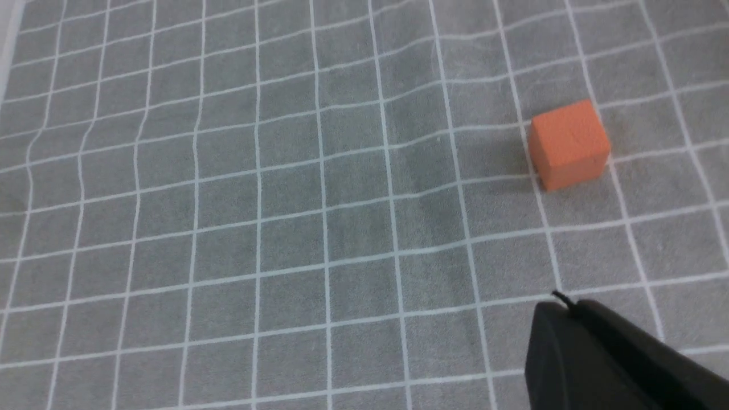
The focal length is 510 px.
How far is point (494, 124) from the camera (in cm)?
35.3
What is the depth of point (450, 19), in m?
0.390
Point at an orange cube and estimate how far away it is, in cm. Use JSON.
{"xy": [568, 137], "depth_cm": 30.4}
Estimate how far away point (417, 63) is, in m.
0.380
